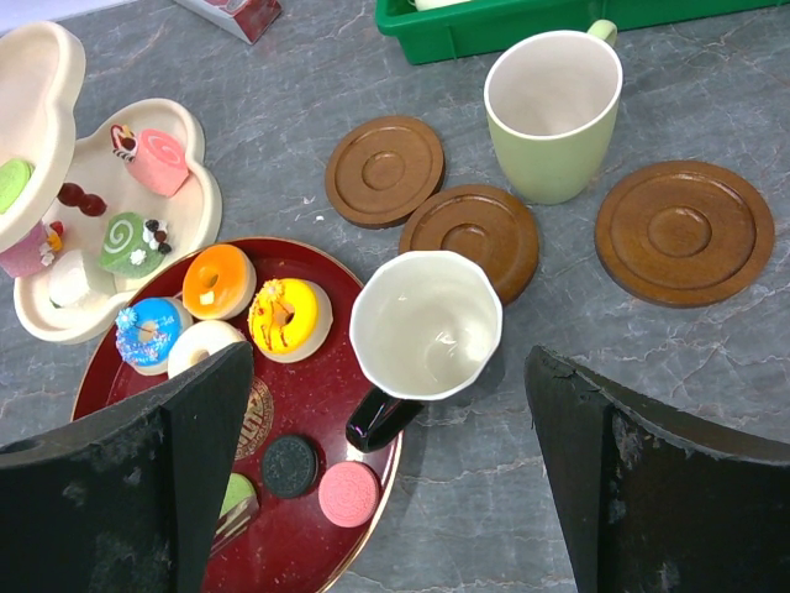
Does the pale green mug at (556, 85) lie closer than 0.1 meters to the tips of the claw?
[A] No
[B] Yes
A
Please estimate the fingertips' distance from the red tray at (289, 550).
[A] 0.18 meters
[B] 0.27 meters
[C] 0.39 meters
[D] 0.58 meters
B
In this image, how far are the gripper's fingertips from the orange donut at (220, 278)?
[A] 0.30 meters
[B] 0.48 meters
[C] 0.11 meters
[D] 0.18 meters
A
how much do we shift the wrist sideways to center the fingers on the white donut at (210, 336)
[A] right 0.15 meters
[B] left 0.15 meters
B
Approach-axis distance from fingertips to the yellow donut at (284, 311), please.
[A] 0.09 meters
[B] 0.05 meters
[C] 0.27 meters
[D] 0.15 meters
D
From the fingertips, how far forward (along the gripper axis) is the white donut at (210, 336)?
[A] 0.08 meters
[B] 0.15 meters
B
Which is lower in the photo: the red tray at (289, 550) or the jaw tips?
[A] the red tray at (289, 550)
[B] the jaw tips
A
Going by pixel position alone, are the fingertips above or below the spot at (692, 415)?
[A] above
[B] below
A
